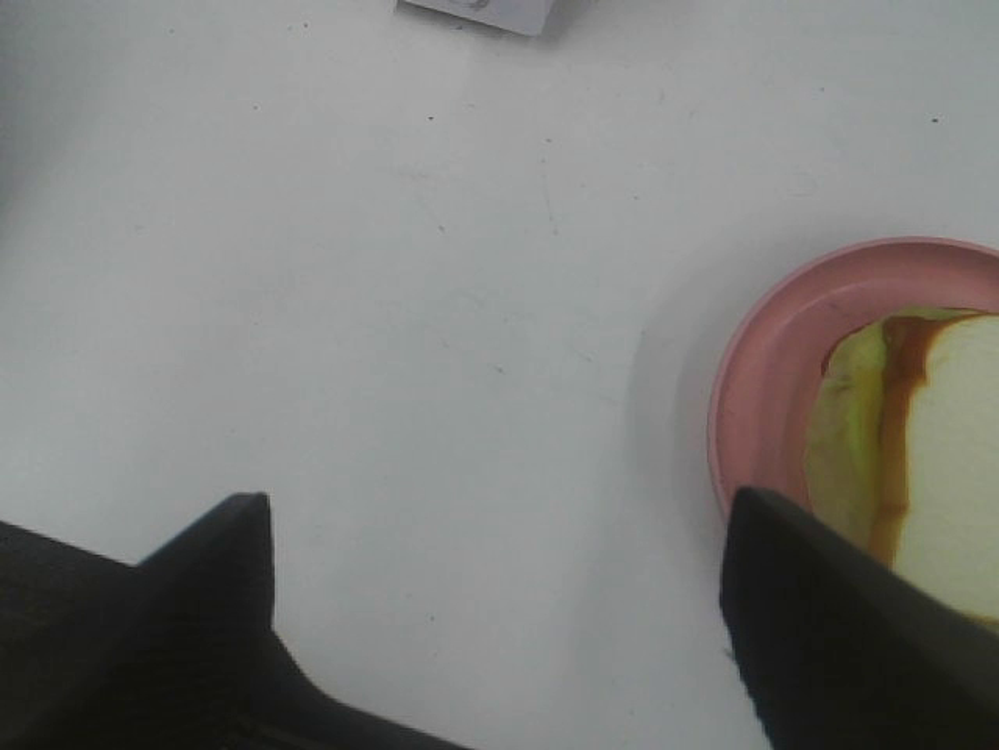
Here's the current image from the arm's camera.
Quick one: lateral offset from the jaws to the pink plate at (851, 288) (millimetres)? 176 millimetres to the right
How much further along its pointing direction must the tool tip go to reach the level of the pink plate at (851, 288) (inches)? about 10.3 inches
